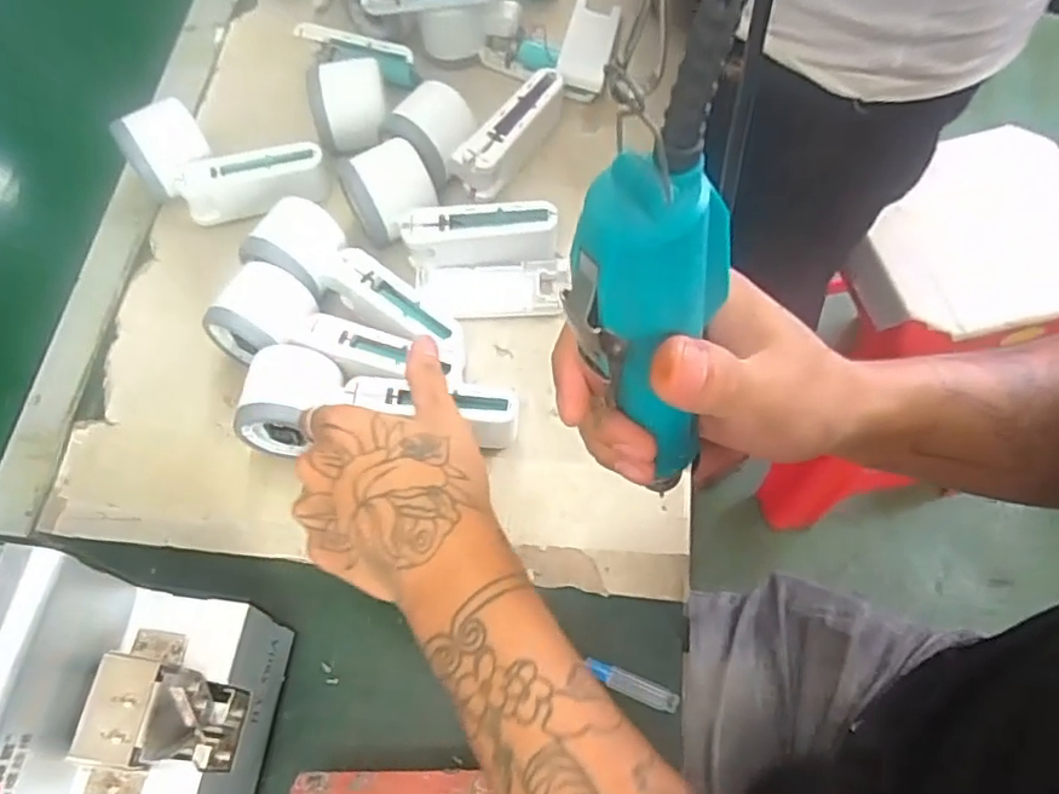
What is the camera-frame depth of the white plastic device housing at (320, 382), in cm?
43.3
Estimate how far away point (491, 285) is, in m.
0.48
